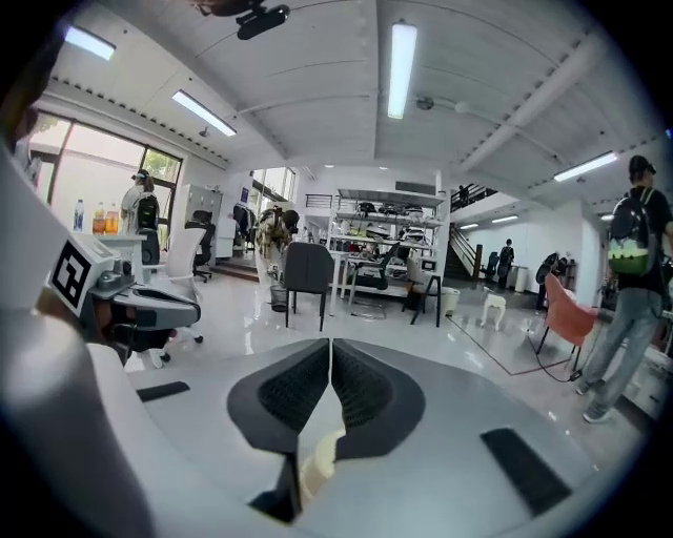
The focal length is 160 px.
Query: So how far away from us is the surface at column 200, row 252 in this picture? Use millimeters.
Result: approx. 2234 mm
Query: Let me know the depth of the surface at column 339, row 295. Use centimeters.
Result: approx. 268.6 cm
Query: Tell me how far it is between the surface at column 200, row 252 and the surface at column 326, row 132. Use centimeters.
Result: approx. 309.3 cm
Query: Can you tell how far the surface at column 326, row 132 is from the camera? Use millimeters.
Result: approx. 2447 mm
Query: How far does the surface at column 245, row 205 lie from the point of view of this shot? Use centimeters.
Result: approx. 461.2 cm
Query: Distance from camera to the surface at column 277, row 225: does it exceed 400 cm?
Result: no
